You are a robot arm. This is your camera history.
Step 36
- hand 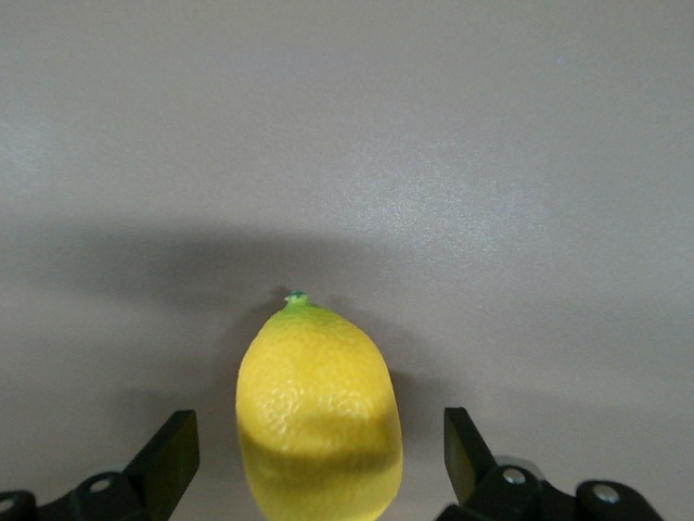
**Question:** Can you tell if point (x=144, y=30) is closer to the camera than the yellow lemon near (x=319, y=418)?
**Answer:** No.

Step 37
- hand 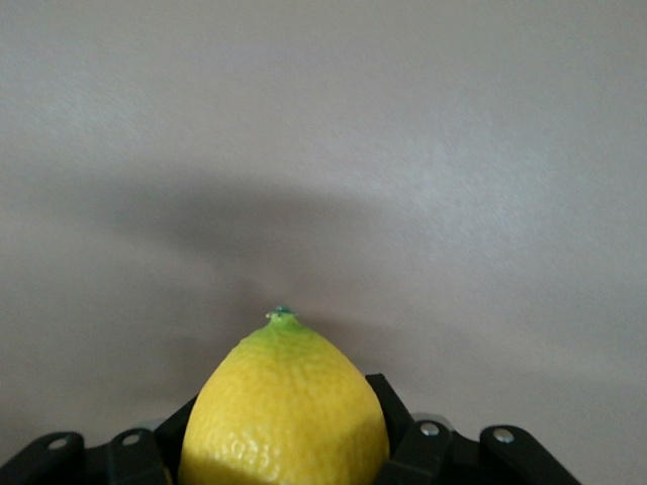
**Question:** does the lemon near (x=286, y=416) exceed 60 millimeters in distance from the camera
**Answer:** Yes.

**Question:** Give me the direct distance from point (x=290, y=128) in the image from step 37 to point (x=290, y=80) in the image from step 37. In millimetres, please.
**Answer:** 24 millimeters.

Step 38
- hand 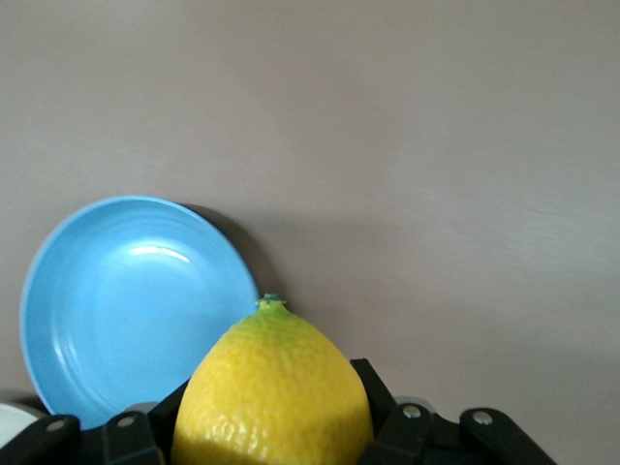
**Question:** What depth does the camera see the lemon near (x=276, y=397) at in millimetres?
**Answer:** 99 millimeters.

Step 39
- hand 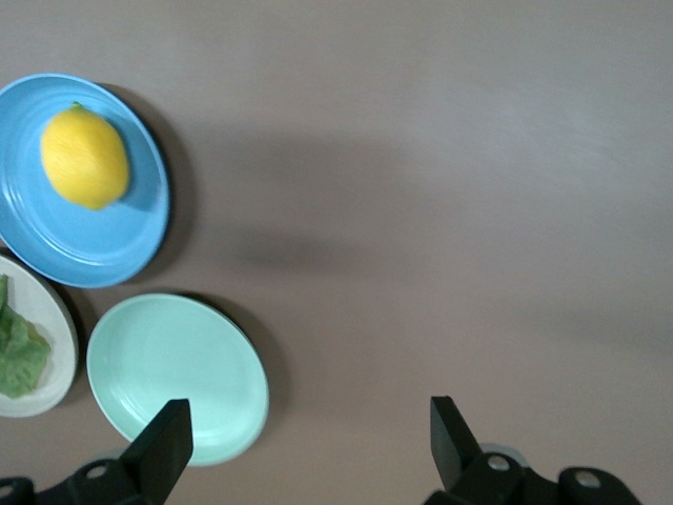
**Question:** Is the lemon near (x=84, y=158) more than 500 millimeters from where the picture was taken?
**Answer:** No.

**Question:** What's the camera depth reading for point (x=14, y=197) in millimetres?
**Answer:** 405 millimeters.

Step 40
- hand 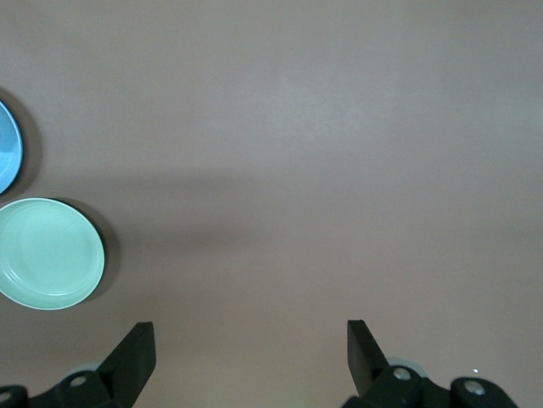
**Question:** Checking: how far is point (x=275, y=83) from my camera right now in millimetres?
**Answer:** 537 millimeters.

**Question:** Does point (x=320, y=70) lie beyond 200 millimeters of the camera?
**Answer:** Yes.

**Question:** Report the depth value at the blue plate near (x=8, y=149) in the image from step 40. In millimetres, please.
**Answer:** 523 millimeters.

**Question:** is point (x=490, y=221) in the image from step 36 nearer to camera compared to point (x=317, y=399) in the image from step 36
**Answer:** No.

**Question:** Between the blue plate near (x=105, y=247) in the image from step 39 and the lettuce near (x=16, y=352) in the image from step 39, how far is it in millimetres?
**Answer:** 171 millimeters.

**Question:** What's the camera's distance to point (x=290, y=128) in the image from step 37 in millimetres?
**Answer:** 200 millimeters.

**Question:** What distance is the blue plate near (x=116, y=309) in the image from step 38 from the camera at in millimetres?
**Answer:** 296 millimeters.

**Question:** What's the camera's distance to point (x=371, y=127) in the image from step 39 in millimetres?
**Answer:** 345 millimeters.

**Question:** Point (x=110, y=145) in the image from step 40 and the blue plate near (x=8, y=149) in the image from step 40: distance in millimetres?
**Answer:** 157 millimeters.

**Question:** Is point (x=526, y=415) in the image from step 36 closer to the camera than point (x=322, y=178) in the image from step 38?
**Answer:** Yes.

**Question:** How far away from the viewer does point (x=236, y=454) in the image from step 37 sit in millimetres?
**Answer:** 96 millimeters.

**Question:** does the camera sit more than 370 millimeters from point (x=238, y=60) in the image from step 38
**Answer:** No.

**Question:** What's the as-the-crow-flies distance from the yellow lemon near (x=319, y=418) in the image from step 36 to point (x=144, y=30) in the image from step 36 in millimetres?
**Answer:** 167 millimeters.

